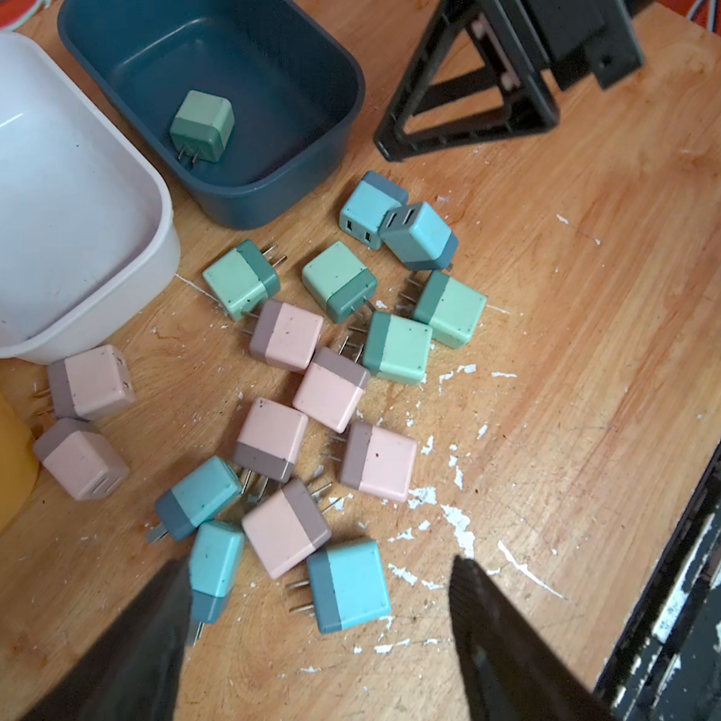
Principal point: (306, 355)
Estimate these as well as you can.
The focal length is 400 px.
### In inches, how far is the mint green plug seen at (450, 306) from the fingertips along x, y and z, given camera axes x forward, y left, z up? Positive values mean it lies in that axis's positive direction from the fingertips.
(8.0, -3.9, 3.1)

